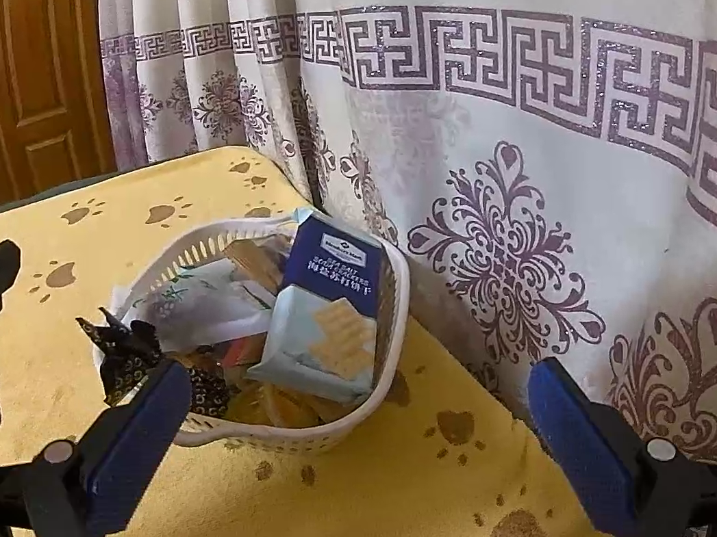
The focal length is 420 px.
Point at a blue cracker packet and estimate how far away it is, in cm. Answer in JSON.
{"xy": [320, 345], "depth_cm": 19.4}
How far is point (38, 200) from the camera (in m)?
0.50
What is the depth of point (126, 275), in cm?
36.0
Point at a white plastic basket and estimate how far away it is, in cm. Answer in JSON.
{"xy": [202, 245], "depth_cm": 29.4}
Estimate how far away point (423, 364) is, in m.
0.26
